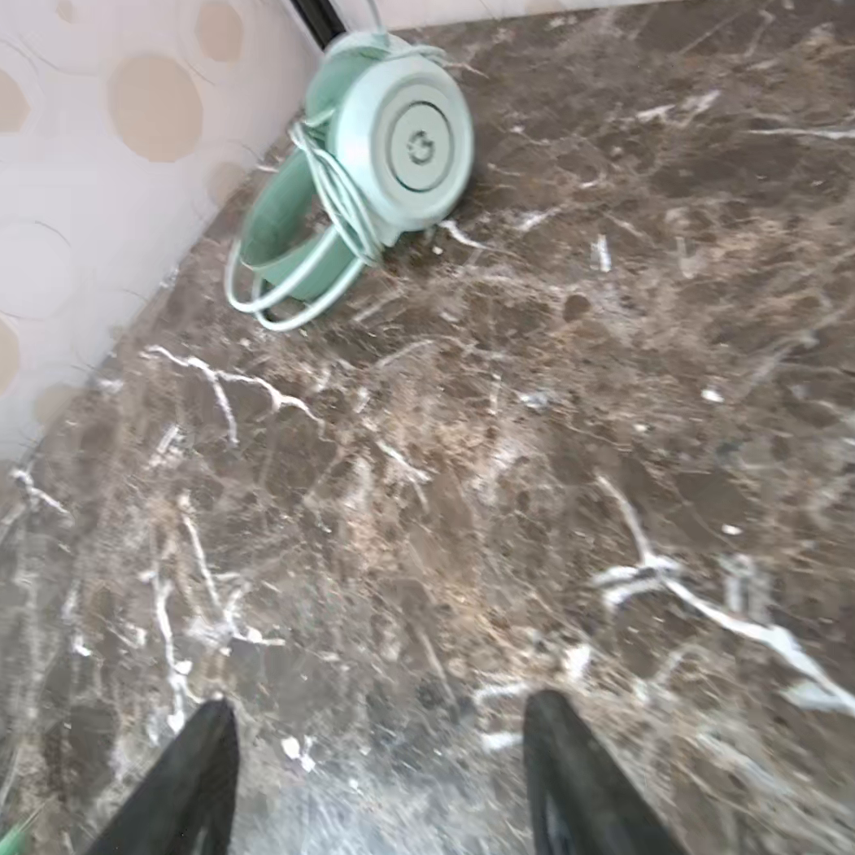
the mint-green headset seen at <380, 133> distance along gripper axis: 0.317 metres.
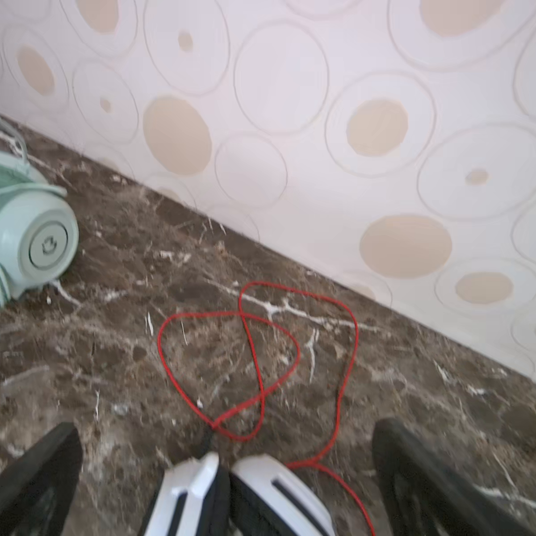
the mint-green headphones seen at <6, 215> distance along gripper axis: 0.217 metres.
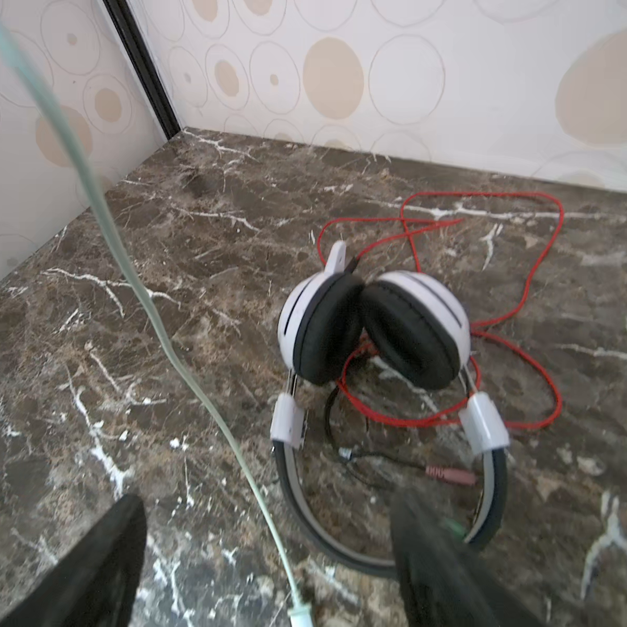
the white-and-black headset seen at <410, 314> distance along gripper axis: 0.168 metres.
